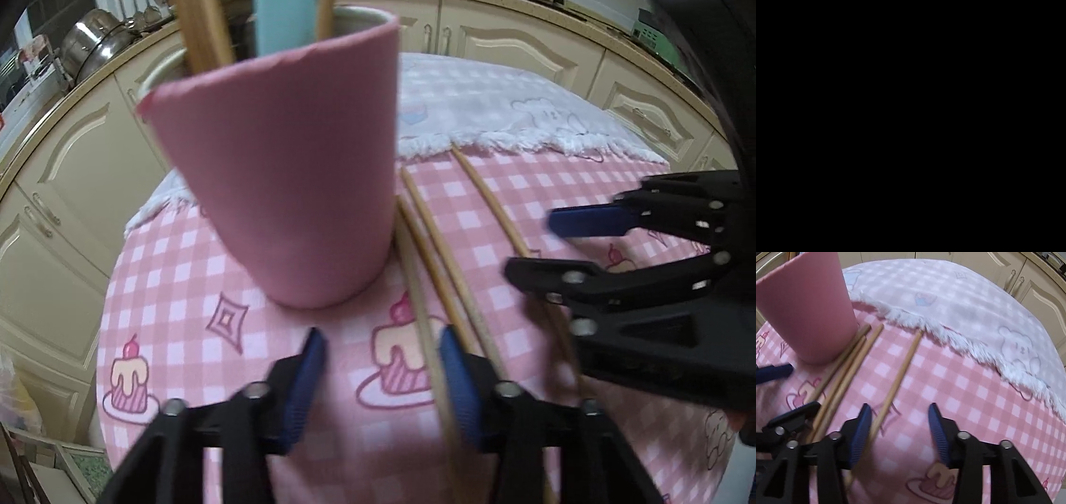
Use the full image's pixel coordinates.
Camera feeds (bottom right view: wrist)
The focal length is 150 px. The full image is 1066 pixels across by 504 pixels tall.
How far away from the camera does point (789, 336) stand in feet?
0.291

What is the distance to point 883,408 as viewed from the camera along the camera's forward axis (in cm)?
12.4

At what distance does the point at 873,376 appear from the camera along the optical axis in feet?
0.442

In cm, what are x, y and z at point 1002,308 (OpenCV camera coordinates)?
(14.5, -10.3, 18.4)

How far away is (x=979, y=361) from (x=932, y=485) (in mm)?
126

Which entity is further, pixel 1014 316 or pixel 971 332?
pixel 1014 316

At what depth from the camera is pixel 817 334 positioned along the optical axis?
0.100 meters

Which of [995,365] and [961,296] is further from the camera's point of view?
[961,296]

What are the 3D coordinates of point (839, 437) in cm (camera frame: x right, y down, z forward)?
(-4.0, 3.5, 7.4)

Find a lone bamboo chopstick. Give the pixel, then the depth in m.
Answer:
(901, 375), 0.136 m

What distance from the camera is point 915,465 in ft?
0.357

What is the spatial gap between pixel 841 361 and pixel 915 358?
73 mm

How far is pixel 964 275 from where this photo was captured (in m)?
0.209

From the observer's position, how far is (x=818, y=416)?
114 mm

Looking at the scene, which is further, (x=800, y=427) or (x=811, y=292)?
(x=800, y=427)

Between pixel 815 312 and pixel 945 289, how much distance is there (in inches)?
6.93

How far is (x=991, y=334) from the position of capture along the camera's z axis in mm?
159

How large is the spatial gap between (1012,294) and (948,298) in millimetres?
552
